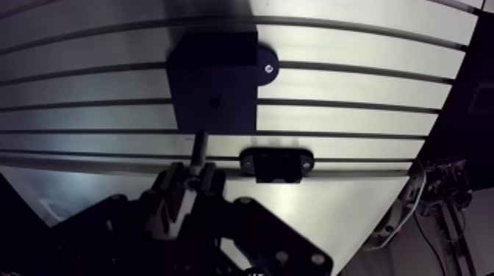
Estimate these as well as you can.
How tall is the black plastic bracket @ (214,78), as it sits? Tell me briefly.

I'd say 7.1 centimetres.

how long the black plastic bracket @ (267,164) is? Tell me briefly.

Approximately 10.2 centimetres.

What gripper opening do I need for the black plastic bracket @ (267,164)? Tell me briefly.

Probably around 4.4 centimetres.

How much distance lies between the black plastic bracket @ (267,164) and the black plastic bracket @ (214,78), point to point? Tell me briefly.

About 18.5 centimetres apart.

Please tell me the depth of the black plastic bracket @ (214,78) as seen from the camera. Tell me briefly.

Roughly 22.3 centimetres from the viewpoint.

